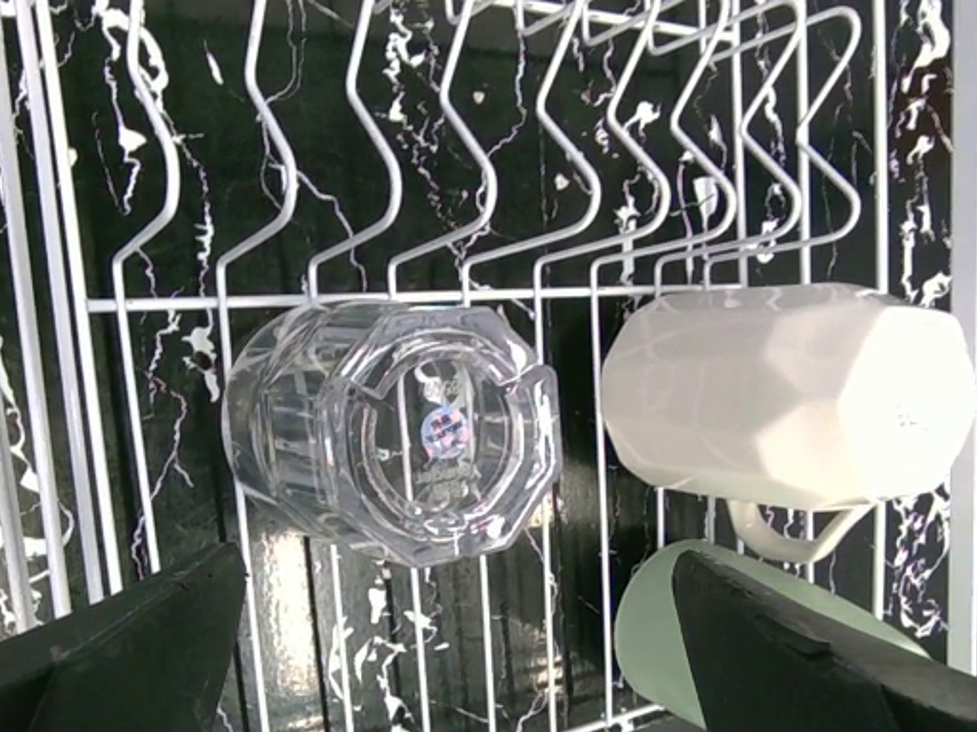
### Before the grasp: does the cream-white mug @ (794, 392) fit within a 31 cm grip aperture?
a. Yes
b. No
a

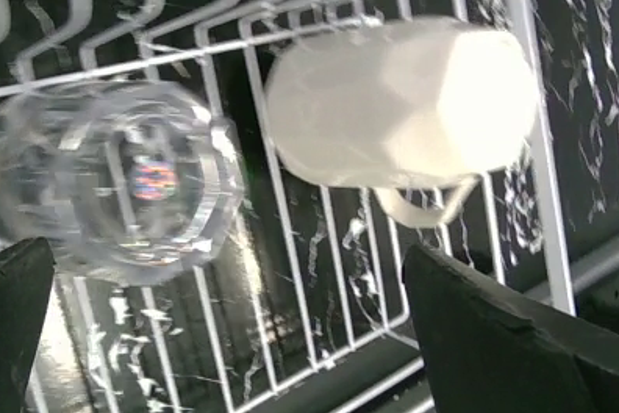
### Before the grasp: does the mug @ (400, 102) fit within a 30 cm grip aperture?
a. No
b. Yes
b

